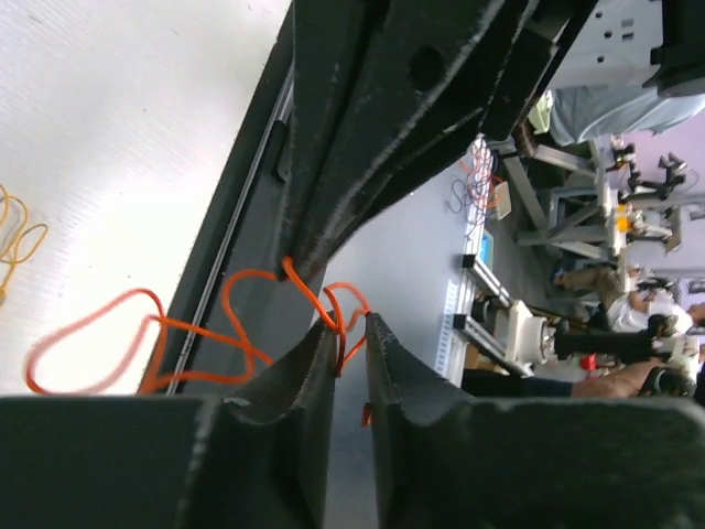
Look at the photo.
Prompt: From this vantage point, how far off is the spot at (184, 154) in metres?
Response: The depth is 0.37m.

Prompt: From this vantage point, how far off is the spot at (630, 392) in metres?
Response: The depth is 0.84m.

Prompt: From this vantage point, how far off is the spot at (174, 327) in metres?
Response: The depth is 0.36m.

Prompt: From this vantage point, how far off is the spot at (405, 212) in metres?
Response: The depth is 0.68m.

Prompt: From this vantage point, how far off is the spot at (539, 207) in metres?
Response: The depth is 3.60m.

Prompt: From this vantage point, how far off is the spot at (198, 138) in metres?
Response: The depth is 0.39m.

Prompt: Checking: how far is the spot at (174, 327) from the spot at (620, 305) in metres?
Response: Approximately 4.22m.

